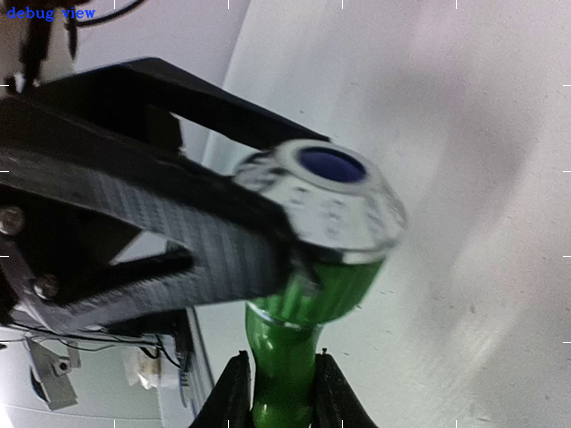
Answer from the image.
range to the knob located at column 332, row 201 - 5.4cm
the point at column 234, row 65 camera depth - 48.1cm
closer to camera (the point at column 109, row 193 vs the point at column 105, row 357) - the point at column 109, row 193
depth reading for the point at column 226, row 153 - 42.7cm
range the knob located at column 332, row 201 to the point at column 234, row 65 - 50.3cm
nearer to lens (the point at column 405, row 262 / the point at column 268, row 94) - the point at column 405, row 262
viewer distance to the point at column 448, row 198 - 11.1cm
